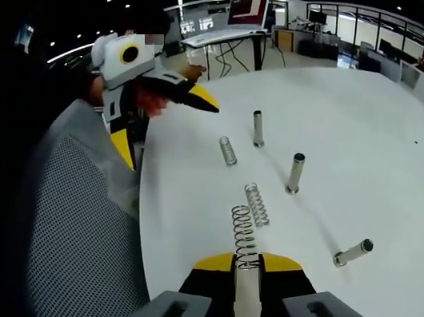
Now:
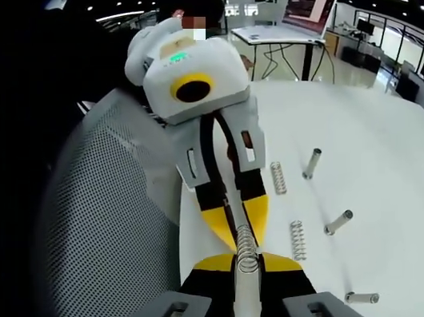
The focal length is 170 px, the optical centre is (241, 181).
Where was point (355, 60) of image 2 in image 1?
[313, 52]
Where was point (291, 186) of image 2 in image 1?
[242, 156]
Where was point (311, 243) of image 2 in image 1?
[272, 205]
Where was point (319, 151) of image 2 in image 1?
[259, 112]
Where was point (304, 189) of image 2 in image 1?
[257, 157]
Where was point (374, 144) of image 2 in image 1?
[330, 107]
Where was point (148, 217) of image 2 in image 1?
[109, 211]
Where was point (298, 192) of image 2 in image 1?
[250, 160]
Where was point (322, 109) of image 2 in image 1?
[272, 89]
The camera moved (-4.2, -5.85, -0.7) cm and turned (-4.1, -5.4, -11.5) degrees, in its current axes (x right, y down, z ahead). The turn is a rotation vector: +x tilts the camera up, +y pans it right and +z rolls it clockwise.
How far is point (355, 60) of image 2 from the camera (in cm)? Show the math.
Match in image 1: (313, 52)
Lens distortion: too large to triangulate
Estimated depth: about 267.5 cm
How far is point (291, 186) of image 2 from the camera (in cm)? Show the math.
Match in image 1: (242, 156)
Lens distortion: small
Corrected for the turn = (242, 156) rotated by (4.1, 5.4, 11.5) degrees = (264, 146)
Shift in y = 146 - 186 = -40 px
Pixels from centre = 146 - 181 = -35 px
Depth = (focal length * move down - pixels from centre * move ahead) / shift = (170 * (-5.85) - (-35) * (-0.7)) / (-40) = (-994.5 - 24.5) / (-40) = -1019 / (-40) = 25.5 cm
